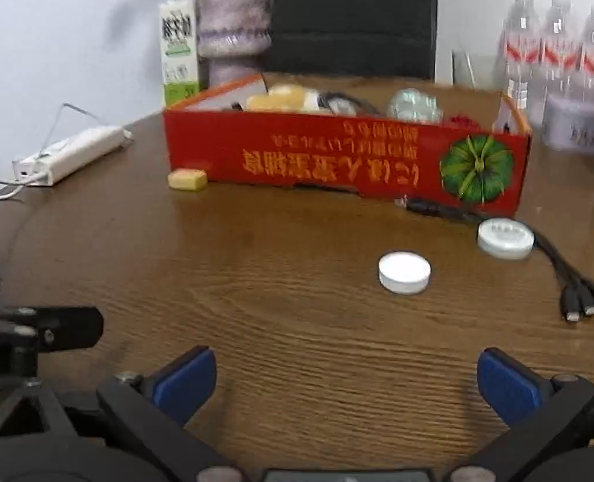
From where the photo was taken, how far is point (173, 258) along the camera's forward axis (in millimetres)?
280

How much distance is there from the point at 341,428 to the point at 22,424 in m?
0.122

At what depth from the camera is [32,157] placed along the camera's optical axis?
1.464 feet

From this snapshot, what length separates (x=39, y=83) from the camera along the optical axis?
99.3 centimetres

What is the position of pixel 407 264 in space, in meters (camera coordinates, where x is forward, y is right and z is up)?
(0.245, 0.064, -0.013)

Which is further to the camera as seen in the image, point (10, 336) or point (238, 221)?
point (238, 221)

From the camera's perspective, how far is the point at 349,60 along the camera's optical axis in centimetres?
60.3

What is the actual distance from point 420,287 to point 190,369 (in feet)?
0.508

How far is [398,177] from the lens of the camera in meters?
0.333

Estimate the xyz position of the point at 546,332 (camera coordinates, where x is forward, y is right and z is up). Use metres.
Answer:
(0.197, 0.130, -0.048)

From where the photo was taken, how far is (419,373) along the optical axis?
18.2 cm

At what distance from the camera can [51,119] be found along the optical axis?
1028 mm

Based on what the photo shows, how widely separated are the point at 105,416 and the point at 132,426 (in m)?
0.014

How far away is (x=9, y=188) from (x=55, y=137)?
71.9 centimetres

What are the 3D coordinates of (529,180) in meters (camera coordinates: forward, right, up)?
(0.388, 0.233, 0.062)

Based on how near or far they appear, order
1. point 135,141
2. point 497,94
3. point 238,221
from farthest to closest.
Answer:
1. point 135,141
2. point 497,94
3. point 238,221

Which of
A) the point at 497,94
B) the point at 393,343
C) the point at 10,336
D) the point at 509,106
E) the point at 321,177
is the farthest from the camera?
the point at 497,94

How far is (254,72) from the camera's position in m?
0.690

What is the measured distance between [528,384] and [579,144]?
535 mm

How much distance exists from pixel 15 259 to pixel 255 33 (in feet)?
1.697

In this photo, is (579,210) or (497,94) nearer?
(579,210)

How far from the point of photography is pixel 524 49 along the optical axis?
54.6 centimetres

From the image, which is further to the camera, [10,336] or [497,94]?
[497,94]
